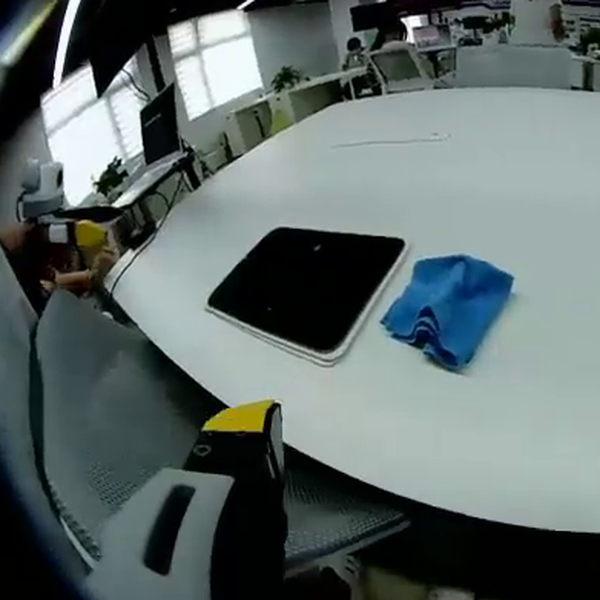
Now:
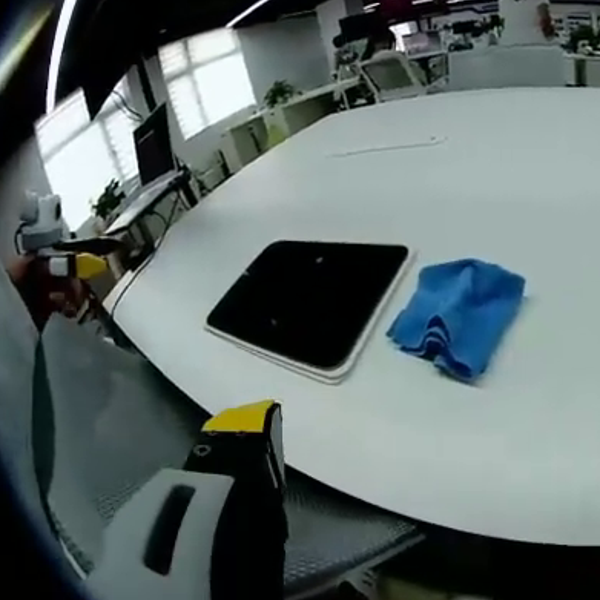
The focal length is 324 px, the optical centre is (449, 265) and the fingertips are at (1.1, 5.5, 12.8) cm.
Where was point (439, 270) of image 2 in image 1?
[432, 264]
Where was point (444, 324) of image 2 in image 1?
[434, 314]
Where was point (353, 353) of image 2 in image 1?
[348, 338]
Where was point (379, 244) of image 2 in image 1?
[377, 236]
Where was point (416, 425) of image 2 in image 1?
[404, 409]
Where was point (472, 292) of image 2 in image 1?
[463, 286]
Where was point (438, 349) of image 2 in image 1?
[427, 337]
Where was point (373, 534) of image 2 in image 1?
[357, 518]
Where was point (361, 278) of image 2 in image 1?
[358, 267]
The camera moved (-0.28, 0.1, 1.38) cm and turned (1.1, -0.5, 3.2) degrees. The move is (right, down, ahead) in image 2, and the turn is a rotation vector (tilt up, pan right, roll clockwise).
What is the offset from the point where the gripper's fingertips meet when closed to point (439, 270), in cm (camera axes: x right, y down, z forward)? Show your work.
In image 1: (432, 264)
Lens distortion: small
With the camera's turn undone = (432, 264) rotated by (-1.1, 0.5, -3.2) degrees = (435, 271)
Parallax in x = 435 − 439 = -4 px, too small to triangulate
Depth ≈ 28.5 cm
Right of the camera = (x − centre x) × depth / focal length = (439 − 449) × 28.5 / 324 = -0.9 cm
Down from the camera = (y − centre y) × depth / focal length = (270 − 265) × 28.5 / 324 = 0.4 cm
Offset = (right, down, depth) − fingertips = (-0.9, 0.4, 28.5) − (1.1, 5.5, 12.8) = (-2.0, -5.1, 15.7) cm
Between the fingers? no
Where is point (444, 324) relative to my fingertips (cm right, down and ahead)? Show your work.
In image 1: (434, 314)
Lens distortion: small
With the camera's turn undone = (434, 314) rotated by (-1.1, 0.5, -3.2) degrees = (440, 321)
Parallax in x = 440 − 444 = -4 px, too small to triangulate
Depth ≈ 21.1 cm
Right of the camera = (x − centre x) × depth / focal length = (444 − 449) × 21.1 / 324 = -0.3 cm
Down from the camera = (y − centre y) × depth / focal length = (324 − 265) × 21.1 / 324 = 3.8 cm
Offset = (right, down, depth) − fingertips = (-0.3, 3.8, 21.1) − (1.1, 5.5, 12.8) = (-1.4, -1.7, 8.3) cm
Between the fingers? no
